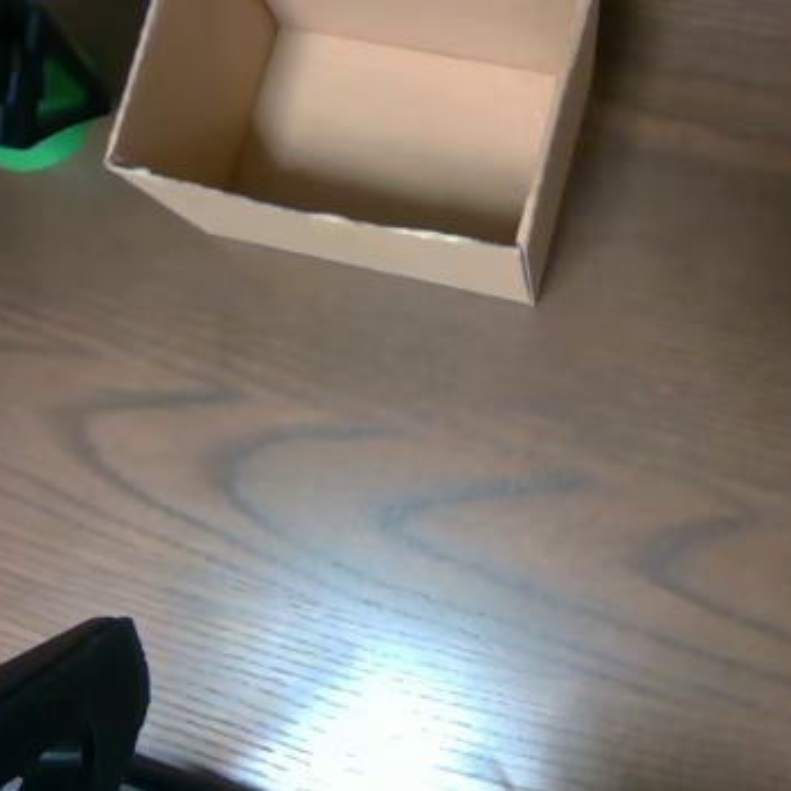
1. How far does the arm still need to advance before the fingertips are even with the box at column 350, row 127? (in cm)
37.2
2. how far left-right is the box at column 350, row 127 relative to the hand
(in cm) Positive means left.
8.1
